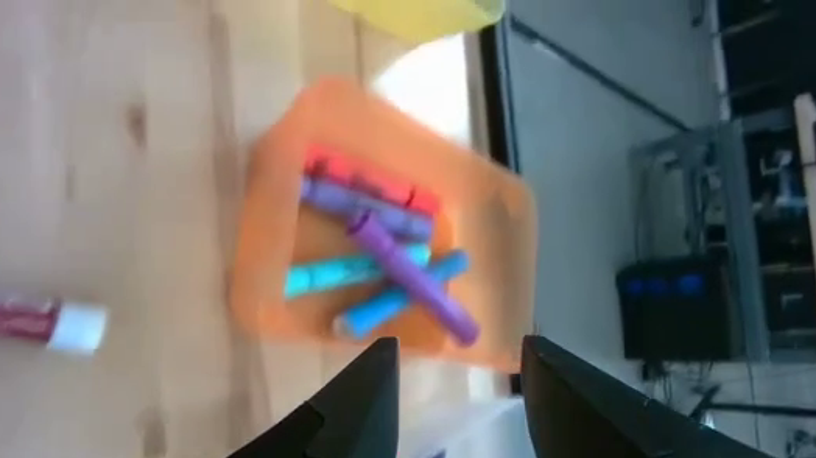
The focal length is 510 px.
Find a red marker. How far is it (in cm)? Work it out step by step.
Pixel: (59, 324)
Opposite edges: (11, 336), (18, 295)
Size in pixels = √((18 - 11)² + (336 - 295)²) = 42 px
Actual size ≈ 1.5 cm
Depth = focal length · actual size / size in pixels = 510 · 1.5 / 42 = 18.2 cm
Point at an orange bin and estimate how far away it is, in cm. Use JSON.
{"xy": [340, 117], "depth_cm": 26.3}
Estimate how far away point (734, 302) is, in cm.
220.8
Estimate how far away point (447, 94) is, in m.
0.399
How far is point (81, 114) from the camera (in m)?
0.217
